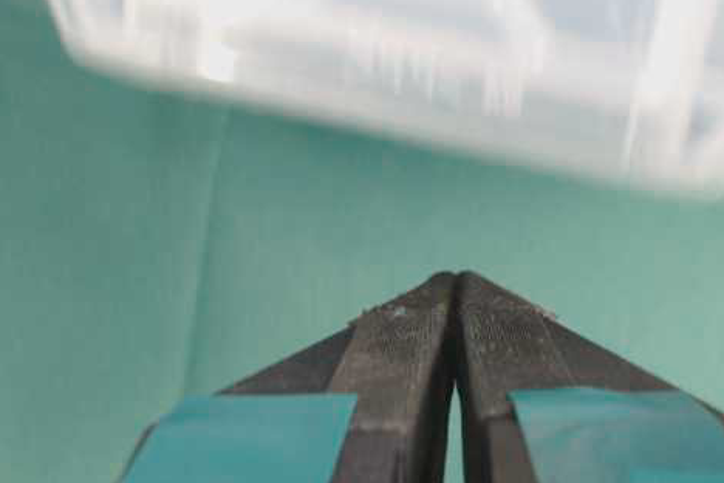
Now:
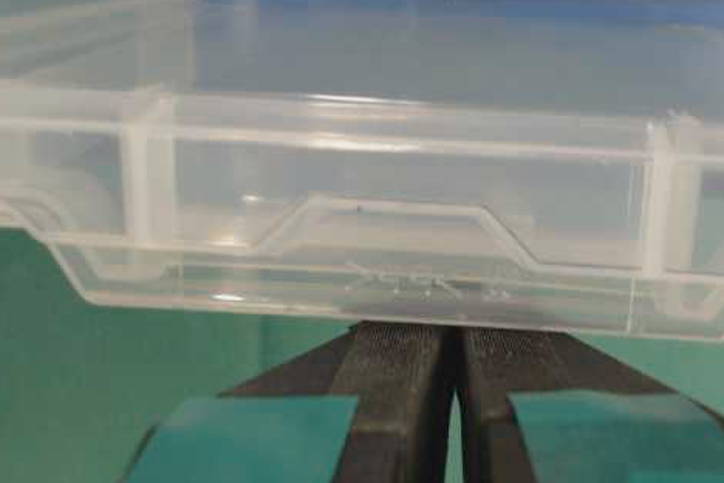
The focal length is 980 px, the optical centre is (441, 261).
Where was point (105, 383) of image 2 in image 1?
[41, 280]
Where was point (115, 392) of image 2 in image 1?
[50, 291]
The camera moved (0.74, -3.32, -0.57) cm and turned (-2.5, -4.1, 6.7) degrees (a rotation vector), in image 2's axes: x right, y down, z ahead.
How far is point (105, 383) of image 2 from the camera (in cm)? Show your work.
In image 1: (41, 280)
Lens distortion: small
With the camera's turn undone = (41, 280) rotated by (2.5, 4.1, -6.7) degrees = (123, 279)
Shift in y = 279 - 383 = -104 px
Pixels from centre = 279 - 261 = 18 px
Depth = (focal length * move down - pixels from centre * move ahead) / shift = (980 * (-3.32) - 18 * (-0.57)) / (-104) = (-3253.6 - (-10.26)) / (-104) = -3243.34 / (-104) = 31.2 cm
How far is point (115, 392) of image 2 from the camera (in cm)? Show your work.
In image 1: (50, 291)
Lens distortion: small
With the camera's turn undone = (50, 291) rotated by (2.5, 4.1, -6.7) degrees = (133, 288)
Shift in y = 288 - 392 = -104 px
Pixels from centre = 288 - 261 = 27 px
Depth = (focal length * move down - pixels from centre * move ahead) / shift = (980 * (-3.32) - 27 * (-0.57)) / (-104) = (-3253.6 - (-15.39)) / (-104) = -3238.21 / (-104) = 31.1 cm
